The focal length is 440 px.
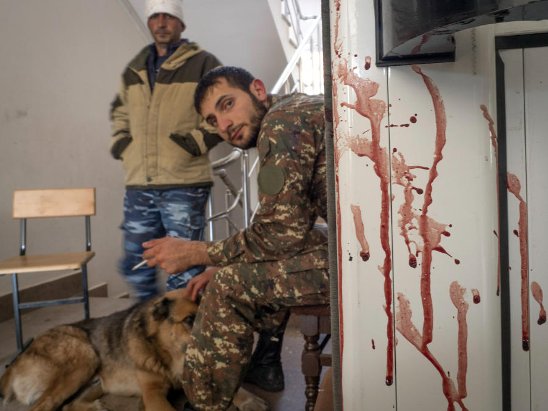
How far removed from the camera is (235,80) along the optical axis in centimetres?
134

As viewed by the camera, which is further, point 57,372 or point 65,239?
point 65,239

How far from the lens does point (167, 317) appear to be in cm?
154

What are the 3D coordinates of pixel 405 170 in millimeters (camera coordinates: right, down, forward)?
(158, -43, 530)

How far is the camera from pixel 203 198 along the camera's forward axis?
206cm

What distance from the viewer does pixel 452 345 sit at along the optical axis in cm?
53

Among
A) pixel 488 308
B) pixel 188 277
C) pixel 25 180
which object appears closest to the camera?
pixel 488 308

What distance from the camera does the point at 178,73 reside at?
2.07 m

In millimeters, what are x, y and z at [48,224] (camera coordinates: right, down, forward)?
(-1501, 127, 2920)

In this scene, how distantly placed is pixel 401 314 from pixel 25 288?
2808 millimetres

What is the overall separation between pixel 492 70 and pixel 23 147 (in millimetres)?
2889

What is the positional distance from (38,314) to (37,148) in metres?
1.06

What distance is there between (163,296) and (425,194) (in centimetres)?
124

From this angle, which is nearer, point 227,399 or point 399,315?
point 399,315

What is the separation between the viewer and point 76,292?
10.2ft

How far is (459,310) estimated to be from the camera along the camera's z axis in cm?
53

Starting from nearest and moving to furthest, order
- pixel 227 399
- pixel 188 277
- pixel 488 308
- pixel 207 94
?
pixel 488 308 < pixel 227 399 < pixel 207 94 < pixel 188 277

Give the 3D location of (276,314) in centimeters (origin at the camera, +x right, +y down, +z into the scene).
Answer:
(1, 29, 117)

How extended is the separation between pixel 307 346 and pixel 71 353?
3.16 feet

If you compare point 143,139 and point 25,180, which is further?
point 25,180

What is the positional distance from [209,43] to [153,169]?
198 cm

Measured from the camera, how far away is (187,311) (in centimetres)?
149

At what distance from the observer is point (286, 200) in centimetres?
107
